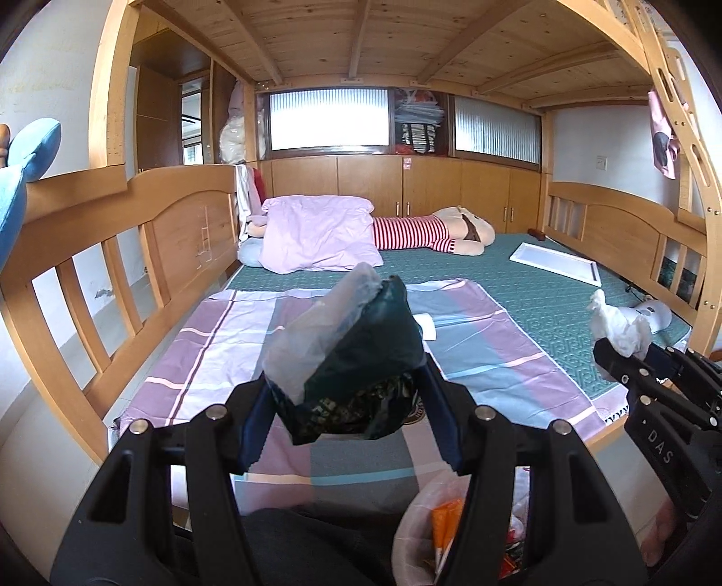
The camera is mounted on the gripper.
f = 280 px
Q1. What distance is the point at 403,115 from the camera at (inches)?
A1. 60.3 inches.

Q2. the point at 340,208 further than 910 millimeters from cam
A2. Yes.

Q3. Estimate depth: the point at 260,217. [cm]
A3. 121.5 centimeters.

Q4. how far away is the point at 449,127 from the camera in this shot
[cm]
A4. 144.3 centimeters.

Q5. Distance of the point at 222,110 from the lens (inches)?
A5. 54.1 inches.

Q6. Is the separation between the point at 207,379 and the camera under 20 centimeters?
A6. No.

